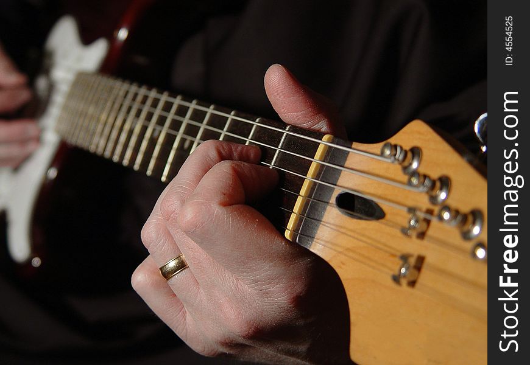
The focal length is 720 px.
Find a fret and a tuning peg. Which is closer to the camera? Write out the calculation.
Fret: at (177, 141), depth ≈ 38.9 cm
Tuning peg: at (482, 131), depth ≈ 30.8 cm
Comparison: 30.8 < 38.9
Closer to the camera: tuning peg
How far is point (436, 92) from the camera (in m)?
0.41
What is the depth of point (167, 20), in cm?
51.3
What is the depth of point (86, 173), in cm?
52.4
